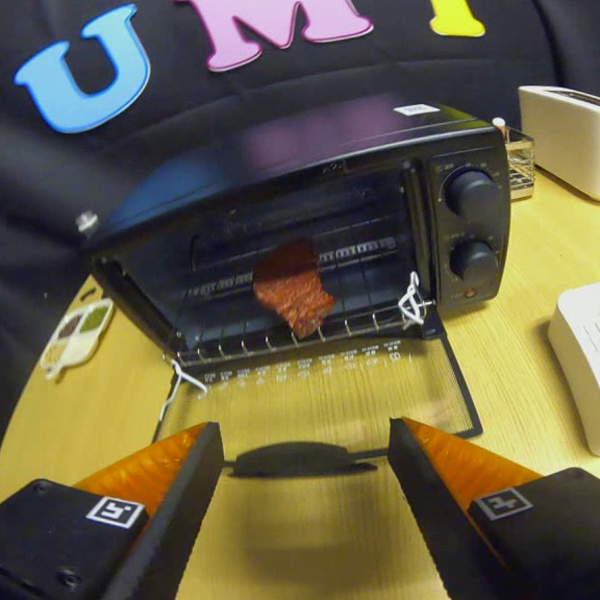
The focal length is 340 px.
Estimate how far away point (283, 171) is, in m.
0.20
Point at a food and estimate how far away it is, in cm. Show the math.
Position in the image: (293, 289)
Opposite edges: (263, 306), (320, 278)
Span in pixels = sqrt((320 - 263)^2 + (306 - 278)^2) = 64 px
True span ≈ 5.2 cm
Distance from the camera = focal length * true span / span in pixels = 340 * 5.2 / 64 = 27.6 cm
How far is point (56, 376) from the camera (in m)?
0.46
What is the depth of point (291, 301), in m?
0.26
